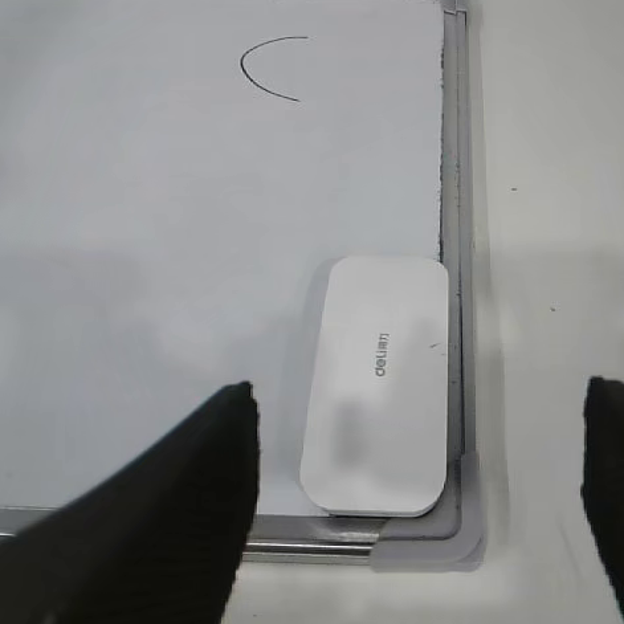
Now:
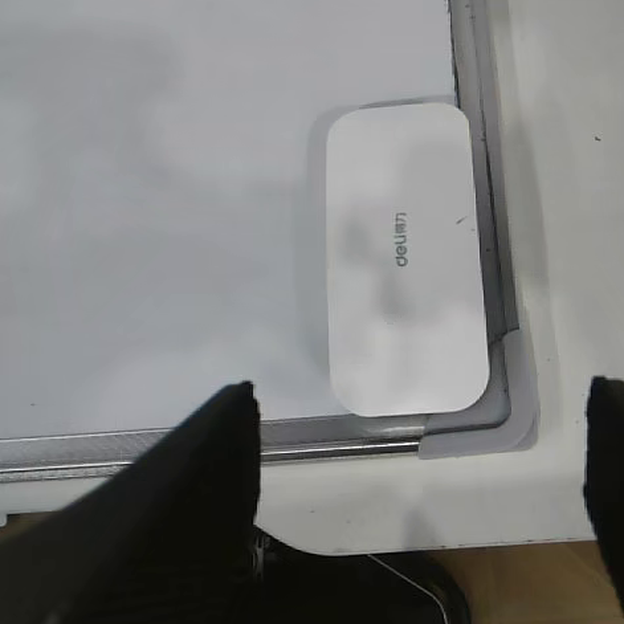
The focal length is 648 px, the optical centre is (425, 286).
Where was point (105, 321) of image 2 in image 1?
[95, 407]
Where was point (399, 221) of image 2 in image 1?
[382, 340]
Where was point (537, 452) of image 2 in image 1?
[481, 577]
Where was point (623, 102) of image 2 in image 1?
[575, 284]
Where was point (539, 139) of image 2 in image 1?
[505, 303]
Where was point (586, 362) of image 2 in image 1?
[533, 494]
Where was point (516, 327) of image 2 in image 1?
[473, 450]
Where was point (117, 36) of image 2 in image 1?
[166, 182]
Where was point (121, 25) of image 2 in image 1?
[171, 175]
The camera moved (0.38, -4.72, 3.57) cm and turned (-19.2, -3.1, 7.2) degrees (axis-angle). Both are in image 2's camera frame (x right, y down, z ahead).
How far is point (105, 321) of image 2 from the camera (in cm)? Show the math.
Match in image 1: (95, 407)
Lens distortion: small
Without the rotation = (95, 407) rotated by (19.2, 3.1, -7.2) degrees = (146, 225)
Parallax in y = 225 - 321 = -96 px
Pixels from centre = 225 - 286 = -61 px
Depth = (focal length * move down - pixels from centre * move ahead) / parallax = (648 * (-4.72) - (-61) * 3.57) / (-96) = (-3058.56 - (-217.77)) / (-96) = -2840.79 / (-96) = 29.6 cm
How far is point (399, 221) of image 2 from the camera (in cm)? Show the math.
Match in image 1: (382, 340)
Lens distortion: small
Without the rotation = (382, 340) rotated by (19.2, 3.1, -7.2) degrees = (410, 123)
Parallax in y = 123 - 221 = -98 px
Pixels from centre = 123 - 286 = -163 px
Depth = (focal length * move down - pixels from centre * move ahead) / parallax = (648 * (-4.72) - (-163) * 3.57) / (-98) = (-3058.56 - (-581.91)) / (-98) = -2476.65 / (-98) = 25.3 cm
